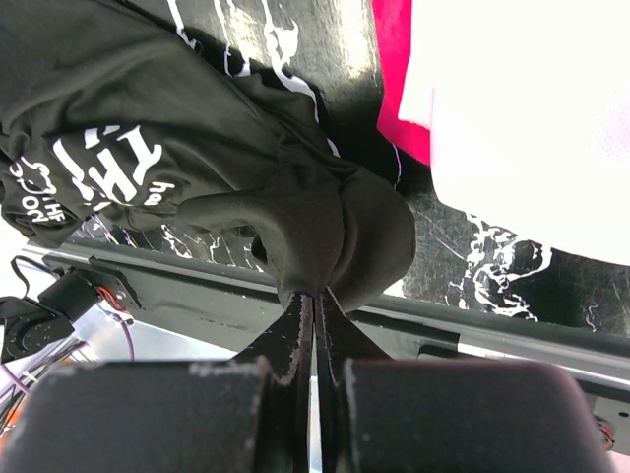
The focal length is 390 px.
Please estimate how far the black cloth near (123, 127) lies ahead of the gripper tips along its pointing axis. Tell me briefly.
Roughly 176 mm ahead of the tips.
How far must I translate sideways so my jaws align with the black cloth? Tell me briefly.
Approximately 148 mm to the left.
